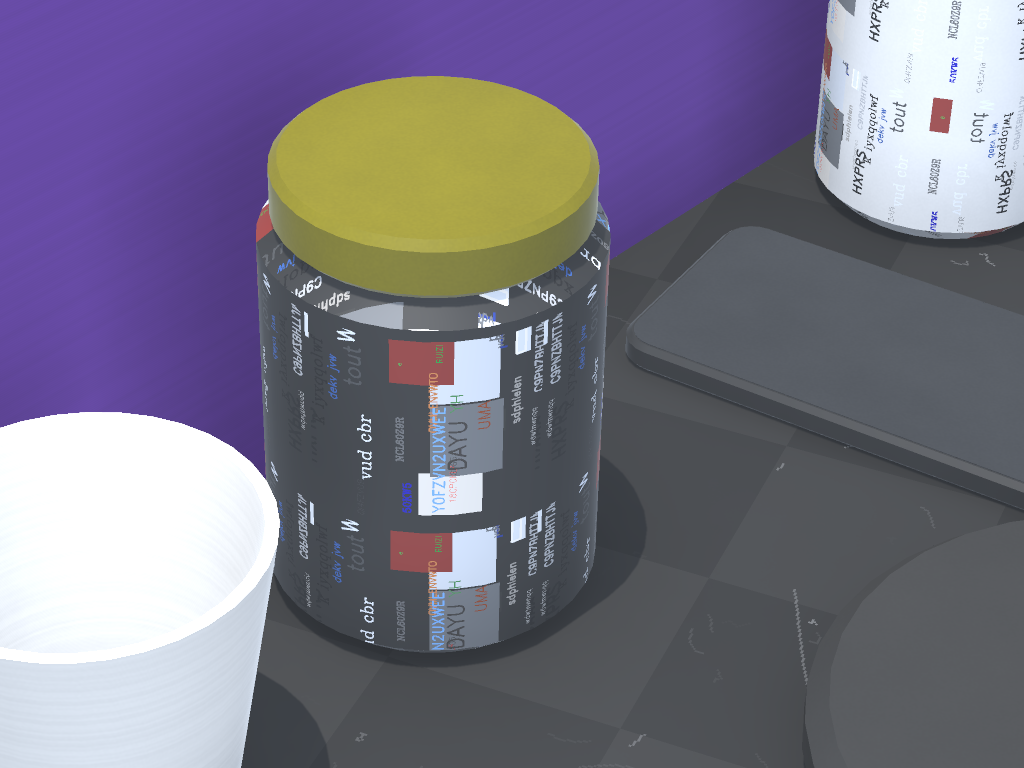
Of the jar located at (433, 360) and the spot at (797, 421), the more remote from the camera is the spot at (797, 421).
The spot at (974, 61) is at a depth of 754 mm.
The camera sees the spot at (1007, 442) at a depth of 702 mm.
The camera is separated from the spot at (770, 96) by 815 mm.
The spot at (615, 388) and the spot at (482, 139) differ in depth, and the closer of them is the spot at (482, 139).
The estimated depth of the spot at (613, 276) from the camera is 776 mm.
